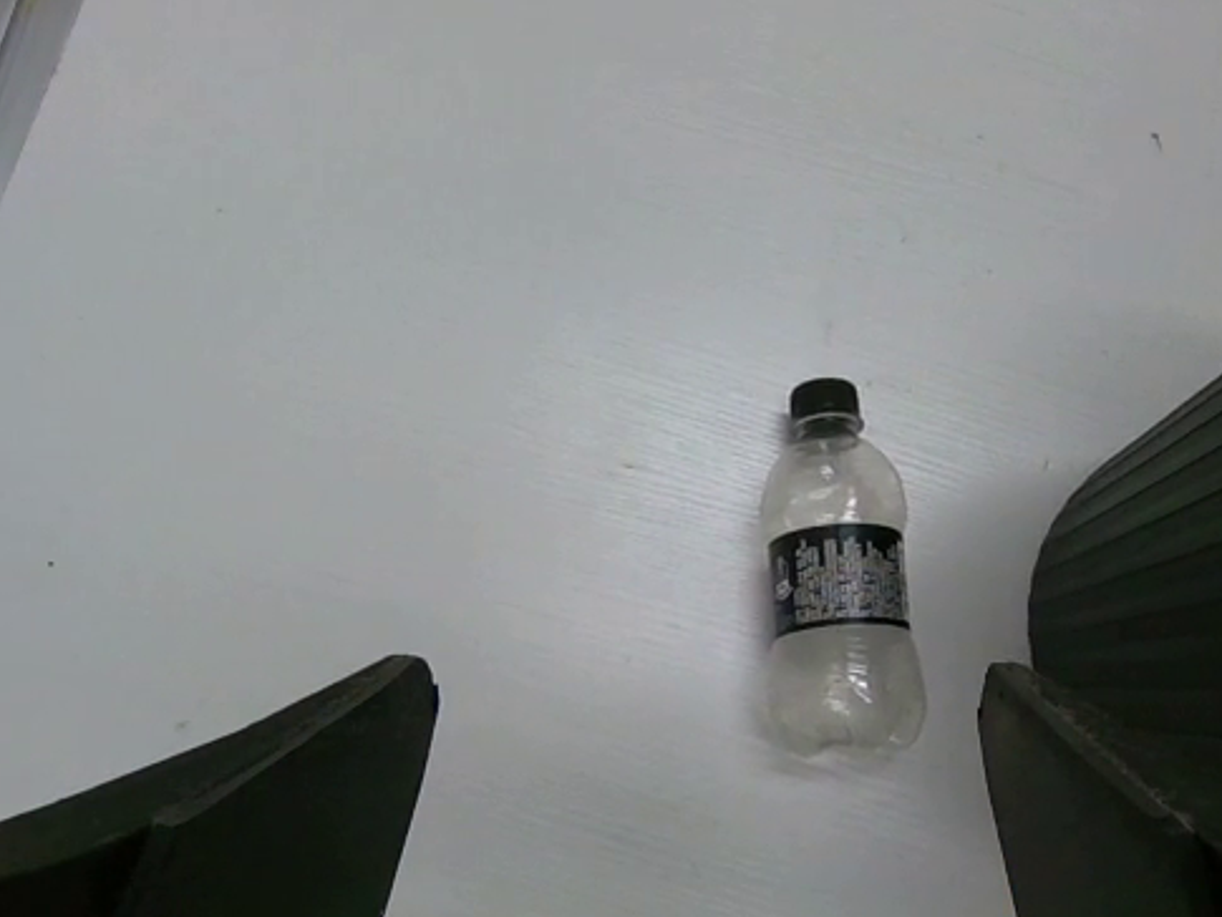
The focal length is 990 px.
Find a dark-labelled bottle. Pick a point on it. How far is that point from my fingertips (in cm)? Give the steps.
Where the fingertips would meet: at (701, 683), depth ~ 14.9 cm
Dark-labelled bottle: at (842, 663), depth ~ 37.7 cm
Forward = object depth - fingertip depth = 37.7 - 14.9 = 22.8 cm
Right of the fingertips ~ 4.6 cm
Down from the fingertips ~ 1.8 cm
Total distance = sqrt(forward**2 + right**2 + down**2) = sqrt(22.8**2 + 4.6**2 + 1.8**2) = 23.3 cm
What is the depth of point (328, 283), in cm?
44.1
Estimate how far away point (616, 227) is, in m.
0.45
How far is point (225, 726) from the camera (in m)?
0.41
